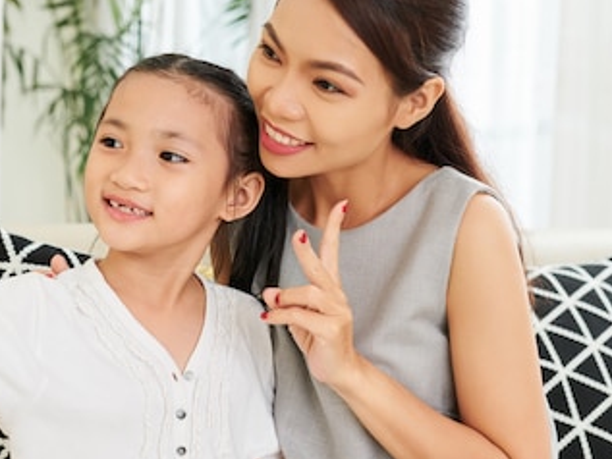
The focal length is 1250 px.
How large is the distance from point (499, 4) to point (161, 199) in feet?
6.75

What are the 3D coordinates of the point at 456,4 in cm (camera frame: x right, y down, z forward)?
(17, -25, 141)

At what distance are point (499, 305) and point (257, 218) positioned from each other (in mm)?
342

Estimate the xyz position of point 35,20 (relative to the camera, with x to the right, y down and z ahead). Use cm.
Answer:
(-90, -70, 411)

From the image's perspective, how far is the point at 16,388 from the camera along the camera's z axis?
1.24m

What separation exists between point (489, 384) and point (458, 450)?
83mm

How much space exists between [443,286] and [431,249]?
0.04 m

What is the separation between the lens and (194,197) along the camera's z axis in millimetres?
1346

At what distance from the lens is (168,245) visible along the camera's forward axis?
1379 millimetres

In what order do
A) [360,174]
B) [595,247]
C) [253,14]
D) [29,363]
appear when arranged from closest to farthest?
1. [29,363]
2. [360,174]
3. [595,247]
4. [253,14]

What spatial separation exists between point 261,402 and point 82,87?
2.43m

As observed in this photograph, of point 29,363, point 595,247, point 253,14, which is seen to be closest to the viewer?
point 29,363

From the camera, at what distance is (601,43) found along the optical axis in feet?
9.63

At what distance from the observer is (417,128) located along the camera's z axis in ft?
5.02

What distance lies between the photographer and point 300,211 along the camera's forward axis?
156cm

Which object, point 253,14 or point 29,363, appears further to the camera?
point 253,14

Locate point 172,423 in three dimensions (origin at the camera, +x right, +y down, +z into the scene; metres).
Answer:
(-0.14, 0.21, 1.31)

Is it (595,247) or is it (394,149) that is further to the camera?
(595,247)

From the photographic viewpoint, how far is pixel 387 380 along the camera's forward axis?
131 centimetres

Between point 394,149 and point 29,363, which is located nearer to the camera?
point 29,363

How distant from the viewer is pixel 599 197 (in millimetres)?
2974

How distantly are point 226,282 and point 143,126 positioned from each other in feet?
1.04

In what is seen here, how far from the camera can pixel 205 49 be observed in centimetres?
398
